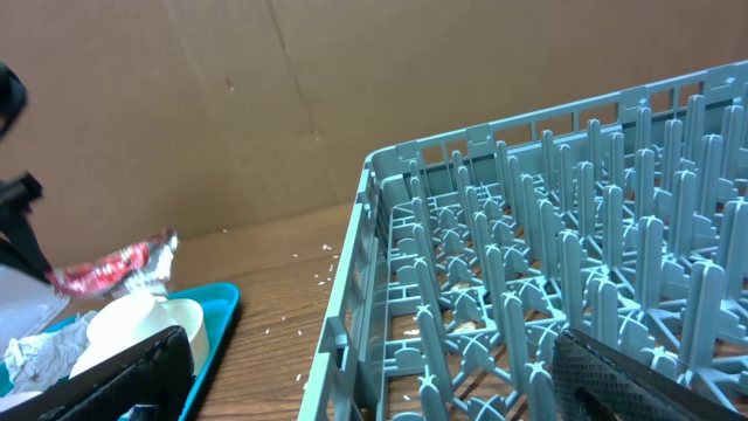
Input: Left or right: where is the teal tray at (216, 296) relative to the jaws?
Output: Left.
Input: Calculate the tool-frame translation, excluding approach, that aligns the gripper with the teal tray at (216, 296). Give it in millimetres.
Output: 195 mm left and 226 mm down.
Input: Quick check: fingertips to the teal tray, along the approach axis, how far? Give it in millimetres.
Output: 313 mm.
